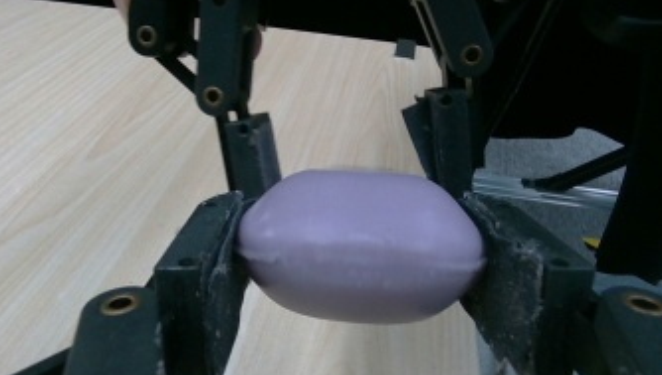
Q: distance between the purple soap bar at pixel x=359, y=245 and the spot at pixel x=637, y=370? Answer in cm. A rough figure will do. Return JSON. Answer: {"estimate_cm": 4}
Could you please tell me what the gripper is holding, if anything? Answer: The gripper is holding a smooth, rounded purple object that looks like a bar of soap.
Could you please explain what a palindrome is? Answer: A palindrome is a word or phrase that reads the same forwards and backwards, such as "level".
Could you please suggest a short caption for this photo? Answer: Gripper at work above a wooden surface
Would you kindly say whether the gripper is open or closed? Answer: Closed around an object
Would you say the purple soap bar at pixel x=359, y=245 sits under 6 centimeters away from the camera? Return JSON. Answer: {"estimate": false}
